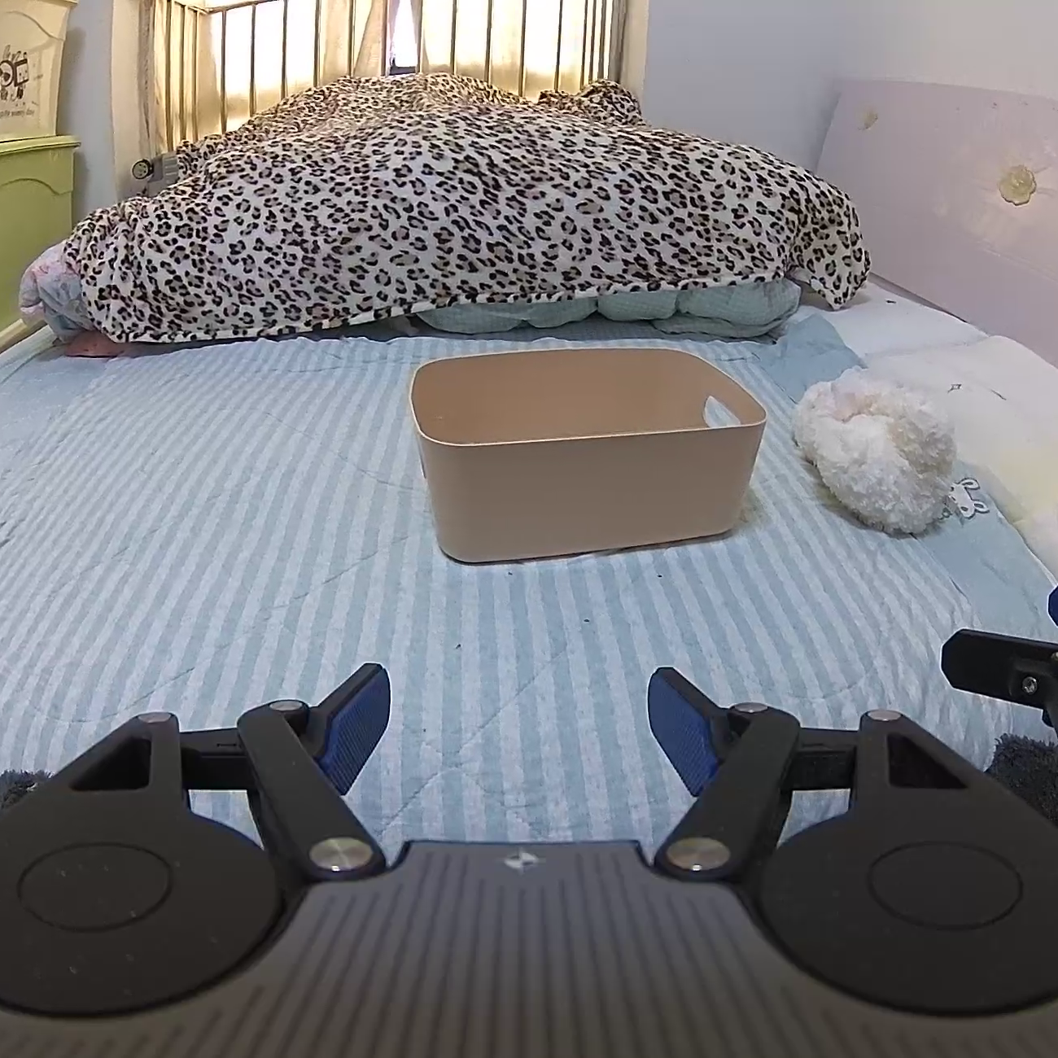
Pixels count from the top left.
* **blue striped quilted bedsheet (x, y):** [195, 530]
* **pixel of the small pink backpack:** can't see any small pink backpack
